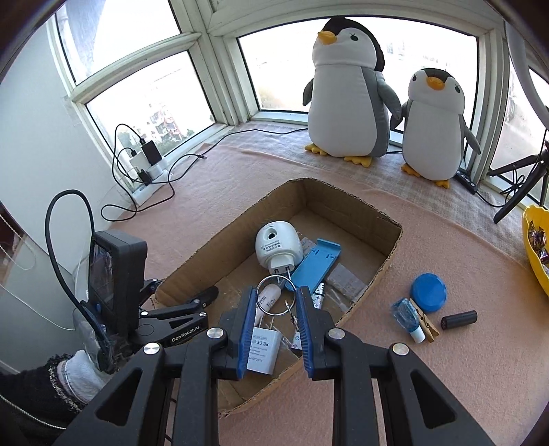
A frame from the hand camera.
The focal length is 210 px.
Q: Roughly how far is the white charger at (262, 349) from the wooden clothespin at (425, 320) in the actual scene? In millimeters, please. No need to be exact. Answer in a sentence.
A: The real-world distance between the white charger at (262, 349) and the wooden clothespin at (425, 320) is approximately 180 mm.
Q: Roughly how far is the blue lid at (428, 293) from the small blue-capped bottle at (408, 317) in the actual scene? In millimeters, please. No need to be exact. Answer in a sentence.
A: The real-world distance between the blue lid at (428, 293) and the small blue-capped bottle at (408, 317) is approximately 48 mm.
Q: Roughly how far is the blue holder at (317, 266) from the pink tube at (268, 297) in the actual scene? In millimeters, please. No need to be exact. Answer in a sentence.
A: The real-world distance between the blue holder at (317, 266) and the pink tube at (268, 297) is approximately 68 mm.
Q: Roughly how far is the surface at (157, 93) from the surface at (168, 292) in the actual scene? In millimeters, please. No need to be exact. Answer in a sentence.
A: The real-world distance between the surface at (157, 93) and the surface at (168, 292) is approximately 586 mm.
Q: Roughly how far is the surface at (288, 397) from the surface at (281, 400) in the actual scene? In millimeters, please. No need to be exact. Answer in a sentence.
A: The real-world distance between the surface at (288, 397) and the surface at (281, 400) is approximately 8 mm.
